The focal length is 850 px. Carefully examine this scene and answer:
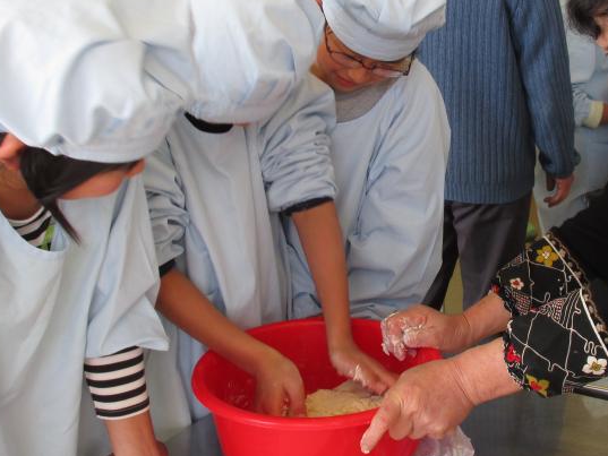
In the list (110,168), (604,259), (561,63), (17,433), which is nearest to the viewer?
(110,168)

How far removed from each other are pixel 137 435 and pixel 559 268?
0.59 meters

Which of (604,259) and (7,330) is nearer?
(7,330)

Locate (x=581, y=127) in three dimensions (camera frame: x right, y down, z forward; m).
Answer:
(0.82, -0.30, 2.44)

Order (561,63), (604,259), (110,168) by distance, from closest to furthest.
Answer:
(110,168)
(604,259)
(561,63)

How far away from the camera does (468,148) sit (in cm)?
204

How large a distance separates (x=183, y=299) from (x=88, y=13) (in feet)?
1.52

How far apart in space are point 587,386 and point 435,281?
3.02ft

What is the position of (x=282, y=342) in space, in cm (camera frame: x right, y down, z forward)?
(-3, 15, 118)

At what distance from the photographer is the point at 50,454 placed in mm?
1015

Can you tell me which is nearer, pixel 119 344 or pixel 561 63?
pixel 119 344

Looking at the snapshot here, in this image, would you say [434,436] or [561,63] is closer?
[434,436]

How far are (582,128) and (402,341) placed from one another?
5.08 feet

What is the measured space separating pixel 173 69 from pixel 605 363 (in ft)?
1.75

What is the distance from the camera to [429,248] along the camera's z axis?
1.36 m

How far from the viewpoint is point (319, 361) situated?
3.97ft

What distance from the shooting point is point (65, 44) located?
709mm

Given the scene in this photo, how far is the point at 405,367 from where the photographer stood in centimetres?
117

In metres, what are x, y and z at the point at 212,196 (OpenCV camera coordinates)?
(-0.12, -0.04, 1.14)

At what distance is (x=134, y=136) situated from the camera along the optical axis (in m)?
0.78

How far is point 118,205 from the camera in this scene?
997 millimetres

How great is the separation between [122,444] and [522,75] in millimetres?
1370

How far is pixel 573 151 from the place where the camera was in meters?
2.15
